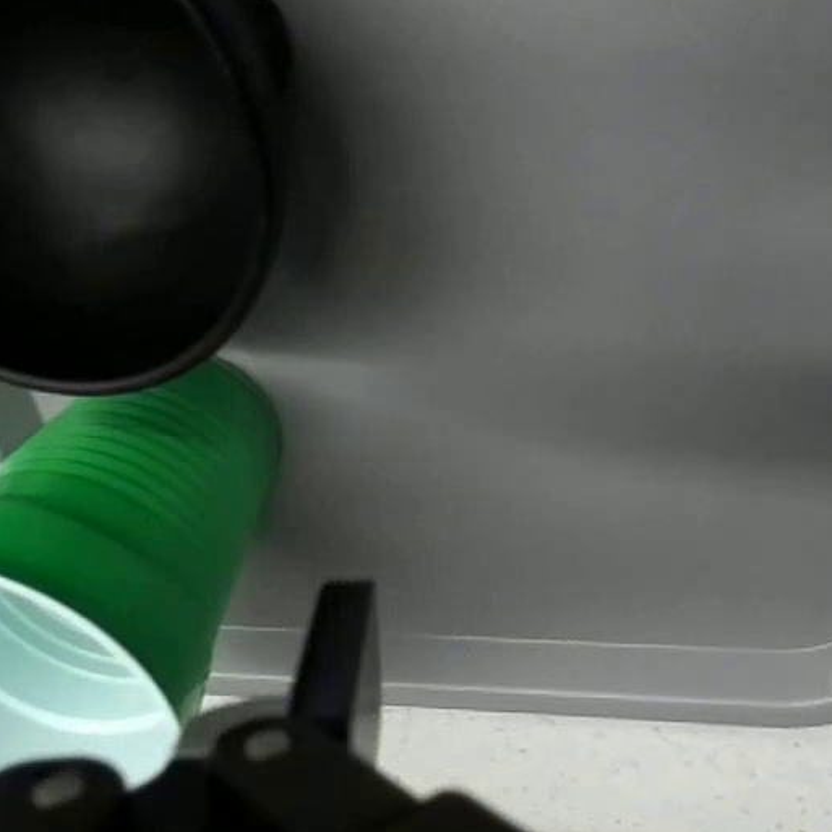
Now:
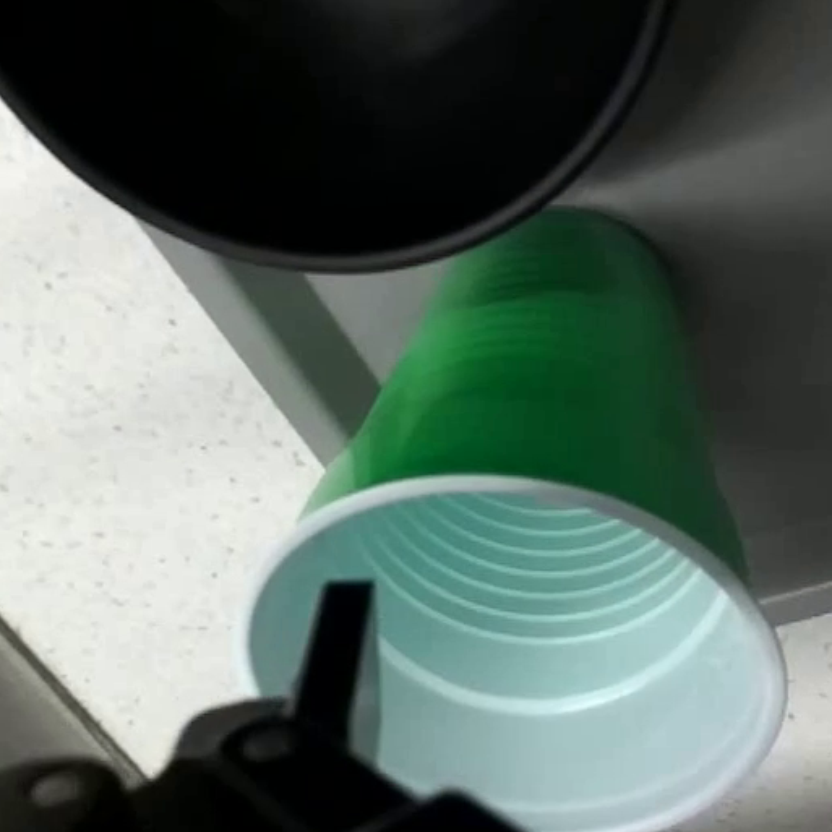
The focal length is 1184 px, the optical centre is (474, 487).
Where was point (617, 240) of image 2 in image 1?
[242, 401]
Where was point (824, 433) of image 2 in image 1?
[370, 573]
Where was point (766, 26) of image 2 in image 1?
[377, 294]
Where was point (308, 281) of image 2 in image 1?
hidden
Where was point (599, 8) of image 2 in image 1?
[219, 273]
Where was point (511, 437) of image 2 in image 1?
[44, 550]
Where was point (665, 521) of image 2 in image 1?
[120, 642]
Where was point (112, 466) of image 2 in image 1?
out of view
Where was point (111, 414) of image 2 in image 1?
out of view
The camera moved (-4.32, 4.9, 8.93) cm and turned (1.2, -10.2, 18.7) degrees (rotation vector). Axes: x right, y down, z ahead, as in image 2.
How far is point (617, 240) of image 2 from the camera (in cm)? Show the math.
Match in image 1: (242, 401)
Lens distortion: small
With the camera's turn undone = (242, 401) rotated by (-1.2, 10.2, -18.7) degrees = (441, 471)
Disparity in y = 471 - 240 = 231 px
Pixels from centre = 471 - 487 = -16 px
Depth = (focal length × move down - pixels from centre × move ahead) / disparity = (1184 × 4.9 - (-16) × 8.93) / 231 = (5801.6 - (-142.88)) / 231 = 5944.48 / 231 = 25.7 cm
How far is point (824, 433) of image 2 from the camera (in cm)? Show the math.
Match in image 1: (370, 573)
Lens distortion: small
With the camera's turn undone = (370, 573) rotated by (-1.2, 10.2, -18.7) degrees = (615, 593)
Disparity in x = 615 - 824 = -209 px
Pixels from centre = 615 - 474 = 141 px
Depth = (focal length × move right - pixels from centre × move ahead) / disparity = (1184 × (-4.32) - 141 × 8.93) / (-209) = (-5114.88 - 1259.13) / (-209) = -6374.01 / (-209) = 30.5 cm
